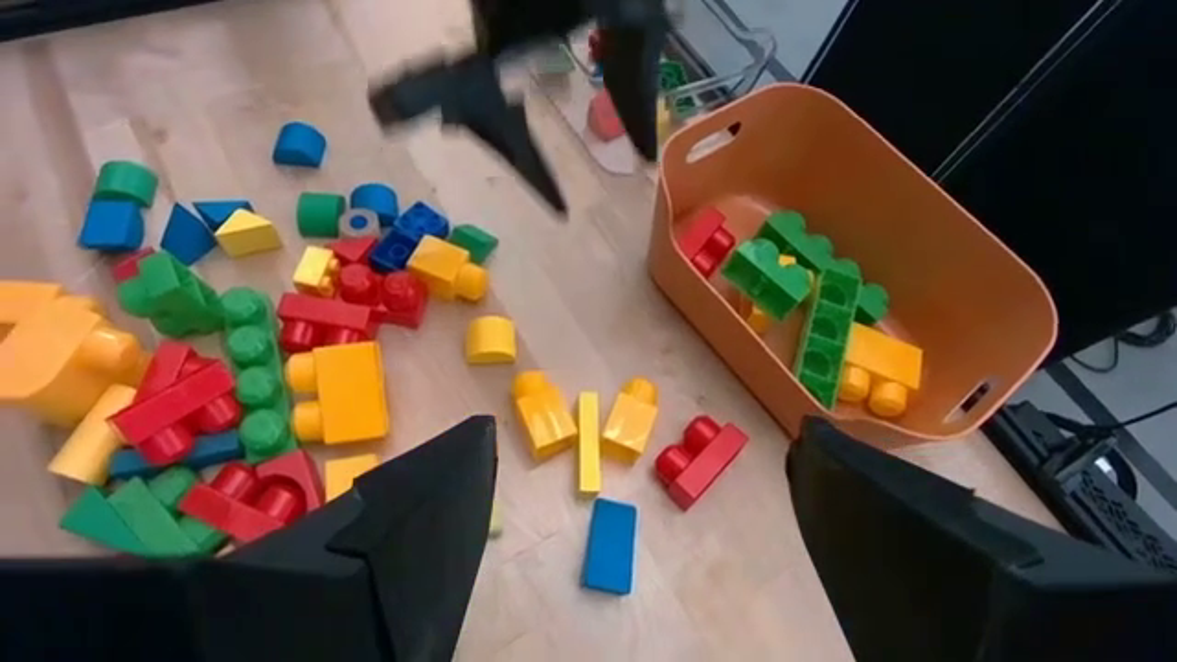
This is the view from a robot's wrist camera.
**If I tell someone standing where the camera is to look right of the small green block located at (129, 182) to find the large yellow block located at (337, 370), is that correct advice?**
Yes

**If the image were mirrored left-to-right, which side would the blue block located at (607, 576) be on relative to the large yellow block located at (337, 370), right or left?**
Left

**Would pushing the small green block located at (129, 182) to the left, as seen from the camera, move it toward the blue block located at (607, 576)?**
No

